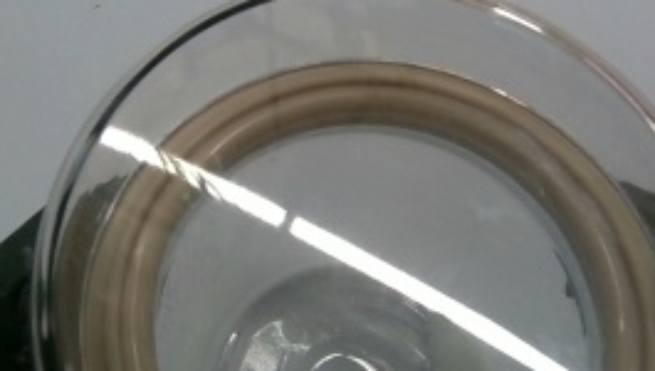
Is pixel x=619, y=45 out past 5in from the camera?
yes
Estimate the distance from the camera to pixel x=1, y=97. Give it in inches.
around 8.2in
When you look at this picture and think about how far things are from the camera, which would you say is nearer, pixel x=38, y=6 or pixel x=55, y=137?
pixel x=55, y=137
